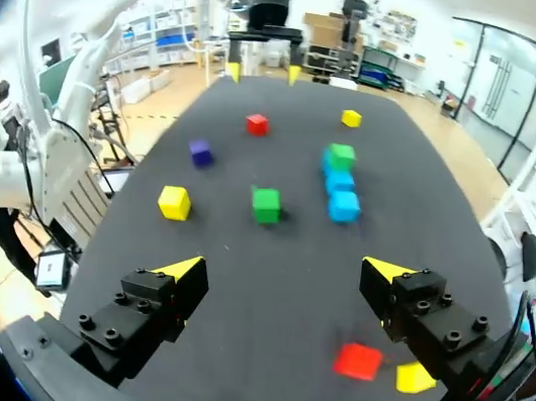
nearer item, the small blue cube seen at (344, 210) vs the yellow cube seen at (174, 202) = yellow cube
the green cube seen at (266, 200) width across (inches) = 1.2
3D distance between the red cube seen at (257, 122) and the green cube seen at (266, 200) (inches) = 7.8
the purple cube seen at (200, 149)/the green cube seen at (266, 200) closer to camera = green cube
